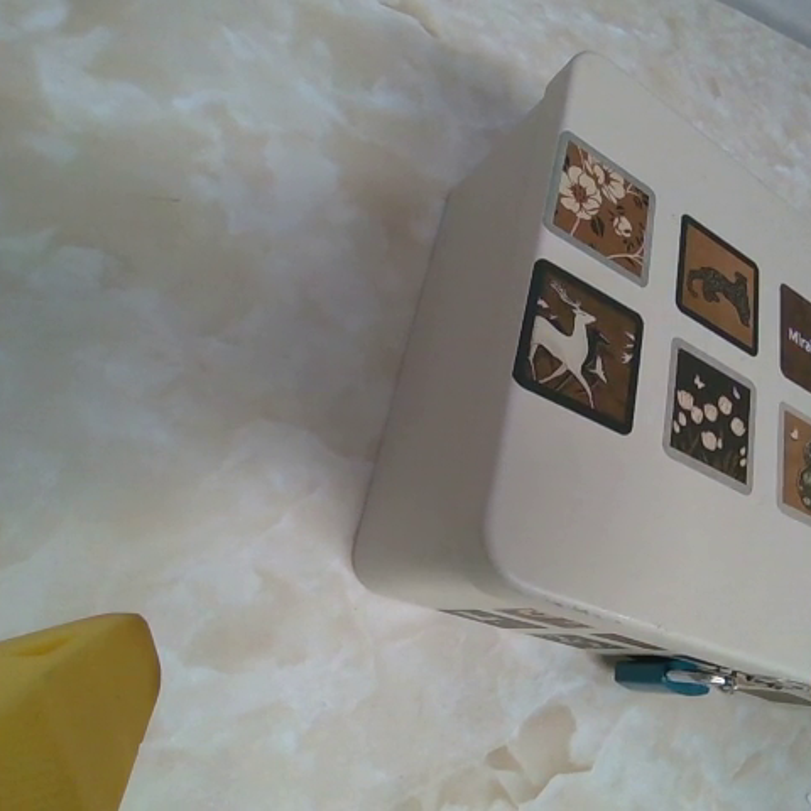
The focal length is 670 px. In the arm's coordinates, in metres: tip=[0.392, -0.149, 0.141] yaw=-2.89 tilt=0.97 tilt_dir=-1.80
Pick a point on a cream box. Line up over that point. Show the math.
Cream box: pixel (712, 440)
Spot straight below the gripper: (243, 659)
Gap right in the image ≈ 0.103 m
Gap up in the image ≈ 0.061 m
Image right, in the arm's axes = (cos(yaw), sin(yaw)) = (cos(-2.89), sin(-2.89)) = (-0.969, -0.249)
Image up, in the arm's axes = (-sin(yaw), cos(yaw)) = (0.249, -0.969)
Move = gap right × image right + gap up × image up = 0.103 × (-0.969, -0.249) + 0.061 × (0.249, -0.969) = (-0.085, -0.085) m
Goal = tip + move = (0.392, -0.149) + (-0.085, -0.085) = (0.307, -0.234) m
Distance to move = √((-0.085)² + (-0.085)²) = 0.120 m
Lined up before the move (within 0.02 m)? 0.120 ≥ 0.02, so no
